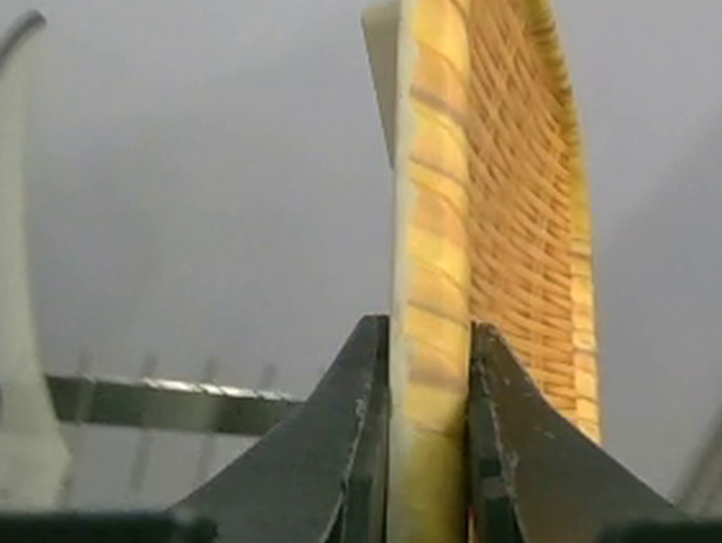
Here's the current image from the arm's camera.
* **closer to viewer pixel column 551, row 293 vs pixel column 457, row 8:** pixel column 457, row 8
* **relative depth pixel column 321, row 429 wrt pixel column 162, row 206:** -46.8 centimetres
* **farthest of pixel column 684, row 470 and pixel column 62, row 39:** pixel column 684, row 470
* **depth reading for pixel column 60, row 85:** 51.4 centimetres
